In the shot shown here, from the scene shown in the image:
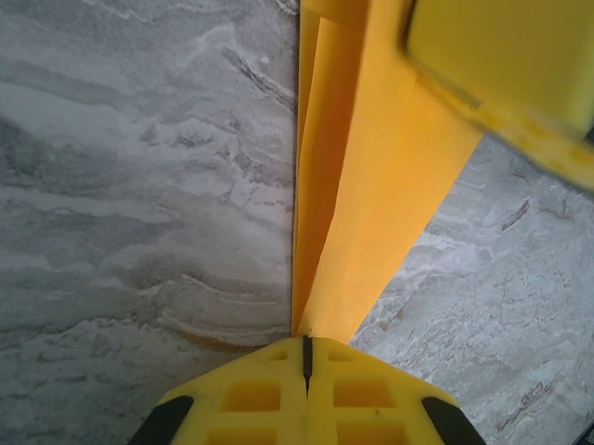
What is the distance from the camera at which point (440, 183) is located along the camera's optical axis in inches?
4.56

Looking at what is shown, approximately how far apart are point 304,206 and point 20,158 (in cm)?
5.4

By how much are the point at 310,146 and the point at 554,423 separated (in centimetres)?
28.0

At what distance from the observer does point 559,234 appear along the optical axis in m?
0.19

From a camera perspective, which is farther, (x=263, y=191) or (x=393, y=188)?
(x=393, y=188)

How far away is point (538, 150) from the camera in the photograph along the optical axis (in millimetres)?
83

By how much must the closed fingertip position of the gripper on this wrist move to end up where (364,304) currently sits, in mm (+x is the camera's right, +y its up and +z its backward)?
(17, 11, -13)

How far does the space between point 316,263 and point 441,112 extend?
2.29 inches

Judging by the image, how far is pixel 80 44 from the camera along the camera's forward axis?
5.6cm

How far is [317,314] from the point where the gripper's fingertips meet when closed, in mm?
12

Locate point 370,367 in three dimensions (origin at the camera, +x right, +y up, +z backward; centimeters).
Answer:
(1.4, -2.9, -7.4)

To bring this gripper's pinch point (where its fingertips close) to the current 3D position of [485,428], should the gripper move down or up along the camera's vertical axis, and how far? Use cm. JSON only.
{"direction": "down", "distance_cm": 6.6}

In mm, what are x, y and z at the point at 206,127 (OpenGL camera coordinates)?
(-18, 18, -70)

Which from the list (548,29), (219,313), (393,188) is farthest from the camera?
(393,188)

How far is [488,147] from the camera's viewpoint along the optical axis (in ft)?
0.43

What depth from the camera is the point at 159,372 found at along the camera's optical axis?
0.241 feet

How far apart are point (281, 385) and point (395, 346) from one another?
0.06m

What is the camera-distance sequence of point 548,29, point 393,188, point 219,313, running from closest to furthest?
point 548,29 < point 219,313 < point 393,188

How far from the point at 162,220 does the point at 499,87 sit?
0.07 meters

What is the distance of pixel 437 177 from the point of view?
0.375 ft

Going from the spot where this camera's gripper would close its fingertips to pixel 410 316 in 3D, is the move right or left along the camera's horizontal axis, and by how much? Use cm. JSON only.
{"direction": "right", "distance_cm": 3.5}

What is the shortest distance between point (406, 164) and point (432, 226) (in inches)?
1.08

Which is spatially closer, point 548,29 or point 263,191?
point 548,29

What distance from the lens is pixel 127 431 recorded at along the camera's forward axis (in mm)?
72

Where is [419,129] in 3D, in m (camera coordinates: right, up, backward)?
(0.033, 0.026, -0.102)

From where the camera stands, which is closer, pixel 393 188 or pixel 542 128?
pixel 542 128

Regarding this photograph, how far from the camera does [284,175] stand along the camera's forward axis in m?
0.08
